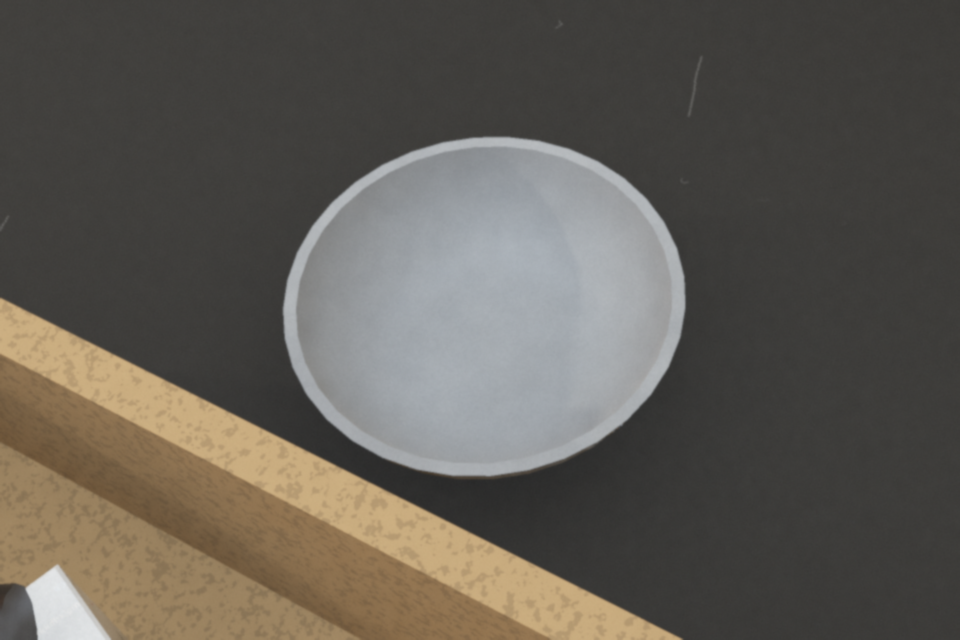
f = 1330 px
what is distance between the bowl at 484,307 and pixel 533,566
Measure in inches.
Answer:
4.8 inches
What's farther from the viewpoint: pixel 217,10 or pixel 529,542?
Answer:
Pixel 217,10
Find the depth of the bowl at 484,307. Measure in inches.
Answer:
13.4 inches
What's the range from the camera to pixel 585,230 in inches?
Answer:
13.4 inches
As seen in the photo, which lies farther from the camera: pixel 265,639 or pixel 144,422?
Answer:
Pixel 265,639
